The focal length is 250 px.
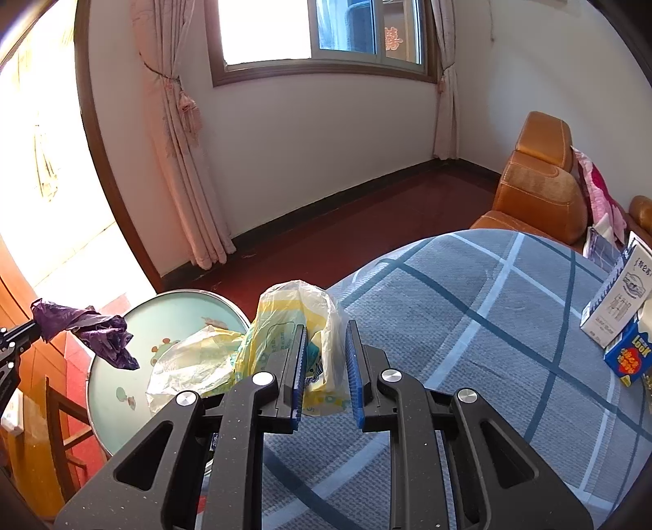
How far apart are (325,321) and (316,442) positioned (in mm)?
93

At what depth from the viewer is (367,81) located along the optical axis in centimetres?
123.1

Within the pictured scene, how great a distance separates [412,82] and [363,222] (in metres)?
1.215

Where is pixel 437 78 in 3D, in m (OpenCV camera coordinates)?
(1.005, -1.647, 1.558)

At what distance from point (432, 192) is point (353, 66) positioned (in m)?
1.143

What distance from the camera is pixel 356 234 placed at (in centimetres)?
143.1

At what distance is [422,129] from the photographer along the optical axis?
1794 millimetres

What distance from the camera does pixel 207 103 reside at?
0.799m

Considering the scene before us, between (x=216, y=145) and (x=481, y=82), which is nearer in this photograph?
(x=216, y=145)

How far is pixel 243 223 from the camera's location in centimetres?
123.9

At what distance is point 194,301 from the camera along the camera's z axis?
10.76 inches

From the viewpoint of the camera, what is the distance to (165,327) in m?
0.286

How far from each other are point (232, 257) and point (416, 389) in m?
1.333

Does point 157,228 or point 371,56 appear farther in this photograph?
point 371,56

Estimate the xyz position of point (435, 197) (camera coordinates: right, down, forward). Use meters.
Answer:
(0.871, -0.536, 1.748)

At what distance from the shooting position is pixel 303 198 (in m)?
1.417

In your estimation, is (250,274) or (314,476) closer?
(314,476)
